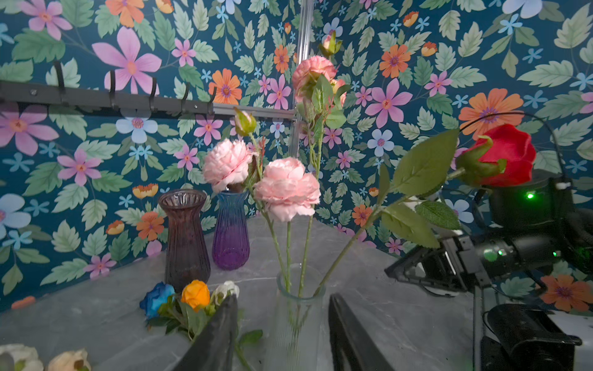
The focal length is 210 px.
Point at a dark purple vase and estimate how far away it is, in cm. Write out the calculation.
Pixel: (231, 237)
Opposite edges: (215, 231), (247, 230)
Size in the image = sqrt((247 - 215)^2 + (231 - 230)^2) = 32 px
Physical size: about 8.3 cm
Depth = focal length * physical size / size in the image = 210 * 8.3 / 32 = 54.5 cm
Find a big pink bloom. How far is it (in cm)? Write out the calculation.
Pixel: (287, 188)
Opposite edges: (266, 167), (312, 214)
Size in the image = sqrt((312 - 266)^2 + (214 - 167)^2) = 66 px
Physical size: about 7.3 cm
Depth = focal length * physical size / size in the image = 210 * 7.3 / 66 = 23.2 cm
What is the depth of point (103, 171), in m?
0.49
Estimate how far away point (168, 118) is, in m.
0.57
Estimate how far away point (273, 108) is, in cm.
83.3
